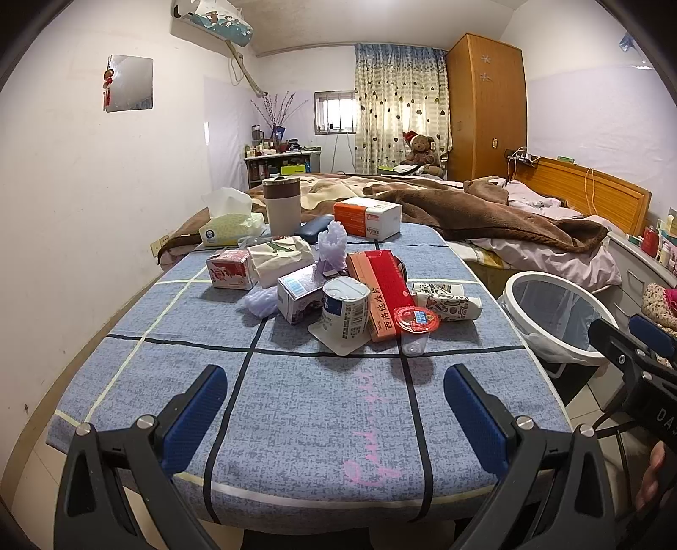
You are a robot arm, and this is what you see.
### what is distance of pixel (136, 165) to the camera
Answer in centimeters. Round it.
100cm.

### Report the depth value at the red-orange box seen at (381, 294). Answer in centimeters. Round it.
About 29cm from the camera.

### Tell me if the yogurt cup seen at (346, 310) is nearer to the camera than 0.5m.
yes

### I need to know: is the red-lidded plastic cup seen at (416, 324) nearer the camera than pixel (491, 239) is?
yes

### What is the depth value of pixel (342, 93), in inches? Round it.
Depth: 87in.

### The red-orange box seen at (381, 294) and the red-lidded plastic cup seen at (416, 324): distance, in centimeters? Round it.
Estimated: 6cm.

